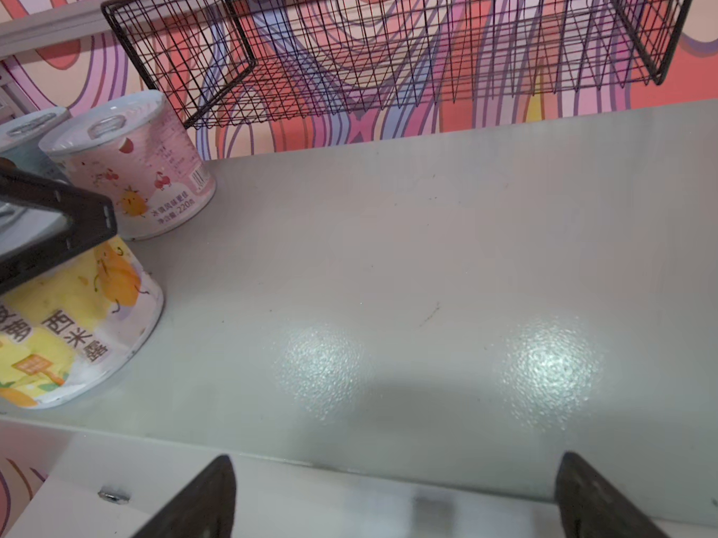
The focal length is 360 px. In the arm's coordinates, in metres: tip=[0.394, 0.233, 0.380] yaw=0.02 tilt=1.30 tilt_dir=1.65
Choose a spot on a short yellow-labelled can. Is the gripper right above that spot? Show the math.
Short yellow-labelled can: at (61, 333)
Going straight down, the gripper lands at: (399, 497)
Offset right in the image ≈ -0.131 m
Offset up in the image ≈ 0.056 m
Image right, in the arm's axes = (cos(yaw), sin(yaw)) = (cos(0.02), sin(0.02)) = (1.000, 0.020)
Image up, in the arm's axes = (-sin(yaw), cos(yaw)) = (-0.020, 1.000)
Move = offset right · image right + offset up · image up = -0.131 · (1.000, 0.020) + 0.056 · (-0.020, 1.000) = (-0.132, 0.053) m
Target = tip + move = (0.394, 0.233) + (-0.132, 0.053) = (0.262, 0.286) m
Distance to move = √((-0.132)² + 0.053²) = 0.142 m
Lined up (within 0.02 m)? 0.142 ≥ 0.02, so no
